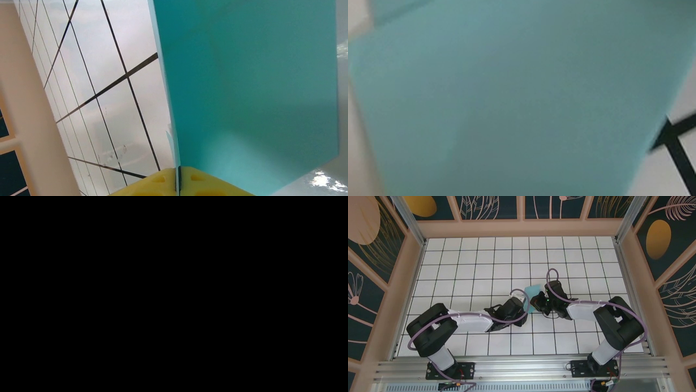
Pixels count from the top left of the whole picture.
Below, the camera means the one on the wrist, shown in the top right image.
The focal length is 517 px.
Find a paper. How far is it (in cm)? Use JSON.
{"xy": [520, 72], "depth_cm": 12.0}
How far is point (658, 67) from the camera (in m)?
0.126
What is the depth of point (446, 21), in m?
0.121
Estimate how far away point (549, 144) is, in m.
0.119
